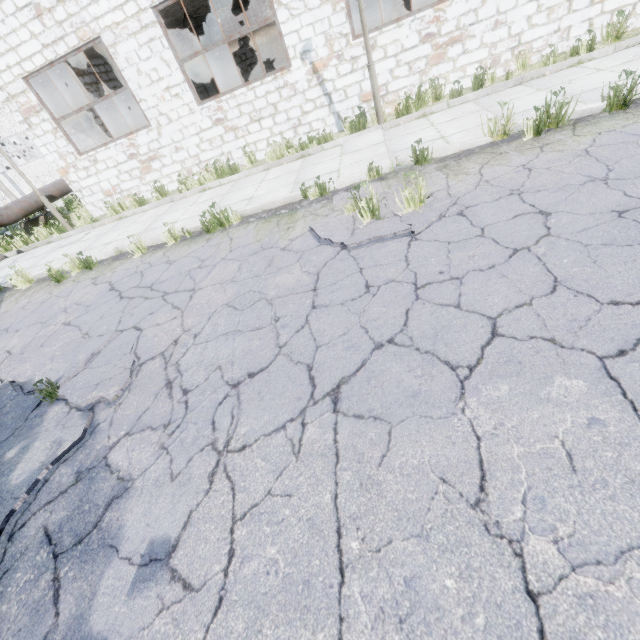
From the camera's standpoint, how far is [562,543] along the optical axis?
1.40m

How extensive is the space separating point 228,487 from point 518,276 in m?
2.75

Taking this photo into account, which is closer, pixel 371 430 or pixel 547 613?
pixel 547 613

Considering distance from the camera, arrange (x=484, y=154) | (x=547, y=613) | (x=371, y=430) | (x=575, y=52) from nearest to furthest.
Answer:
(x=547, y=613) < (x=371, y=430) < (x=484, y=154) < (x=575, y=52)

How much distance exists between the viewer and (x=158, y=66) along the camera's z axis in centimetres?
853

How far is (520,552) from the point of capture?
4.65 ft

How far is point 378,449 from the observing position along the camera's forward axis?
196 centimetres

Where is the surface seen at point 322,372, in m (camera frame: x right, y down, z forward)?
(0.02, 0.42, 2.57)

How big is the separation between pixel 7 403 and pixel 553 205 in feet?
20.8

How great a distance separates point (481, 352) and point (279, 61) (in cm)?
1876

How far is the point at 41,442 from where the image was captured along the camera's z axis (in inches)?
118

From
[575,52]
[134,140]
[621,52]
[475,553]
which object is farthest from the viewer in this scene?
[134,140]

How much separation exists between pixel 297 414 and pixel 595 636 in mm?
1728

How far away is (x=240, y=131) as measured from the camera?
9398 millimetres

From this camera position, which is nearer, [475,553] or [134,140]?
[475,553]

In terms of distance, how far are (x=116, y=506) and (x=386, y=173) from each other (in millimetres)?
5617

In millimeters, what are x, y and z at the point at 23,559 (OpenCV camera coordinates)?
(-2016, 1628, 2176)

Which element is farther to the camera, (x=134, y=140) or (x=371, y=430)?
(x=134, y=140)

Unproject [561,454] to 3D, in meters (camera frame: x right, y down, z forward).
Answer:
(1.24, 0.69, 1.64)

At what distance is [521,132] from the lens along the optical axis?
16.2 feet

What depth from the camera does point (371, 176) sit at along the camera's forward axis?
5.46m

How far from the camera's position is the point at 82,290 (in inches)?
236

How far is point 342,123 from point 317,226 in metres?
6.22
